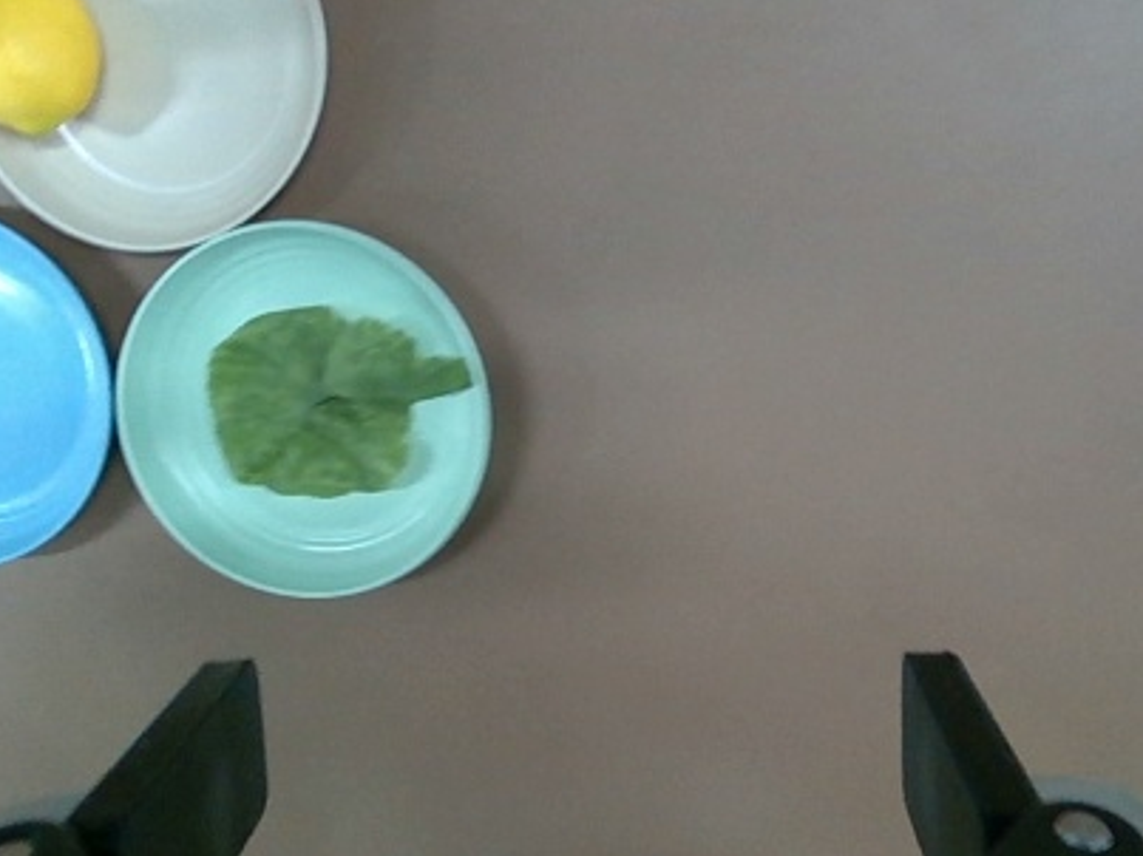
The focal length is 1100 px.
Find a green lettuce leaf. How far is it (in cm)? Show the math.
Location: (316, 389)
Edge pixels: (340, 316), (340, 494)
Size in pixels = 494 − 316 = 178 px
Physical size ≈ 9.4 cm
Distance from the camera = focal length × physical size ÷ size in pixels = 1100 × 9.4 ÷ 178 = 58.1 cm
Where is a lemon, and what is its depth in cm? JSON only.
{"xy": [24, 49], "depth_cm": 52.4}
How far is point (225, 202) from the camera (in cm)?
55.8
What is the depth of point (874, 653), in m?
0.57
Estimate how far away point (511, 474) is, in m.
0.57
